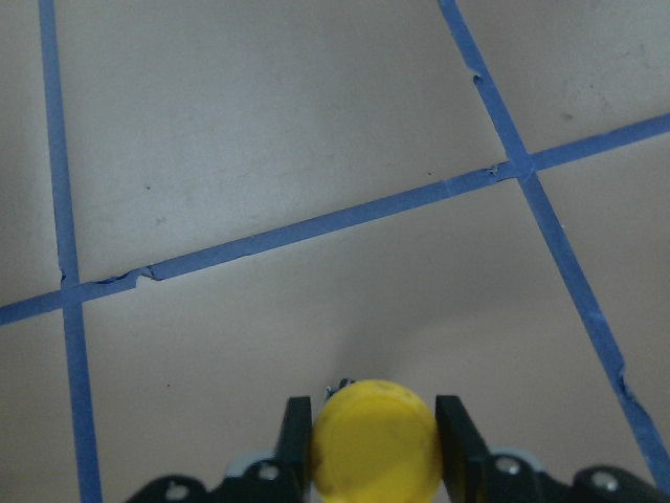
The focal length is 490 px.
need distance the yellow button at pixel (375,452) to the spot at (400,33)
Tell me briefly.
Somewhere around 23.6 cm.

need distance the spot at (62,331) to the spot at (505,244)
Tell me briefly.
Somewhere around 22.8 cm.

need distance the spot at (185,149) to the spot at (466,191)
Tell me briefly.
Somewhere around 15.6 cm.

need distance the spot at (50,399) to the spot at (3,133)
Tell me briefly.
Somewhere around 16.5 cm.

Can you tell how far the spot at (400,33) is from the camera? Tell me briefly.
I'd estimate 28.3 cm.

What's the range from the camera to the yellow button at pixel (375,452)? Tell me briefly.
13.8 cm.

From the camera, how far is the spot at (62,331)? Tell me briefly.
Around 24.9 cm.

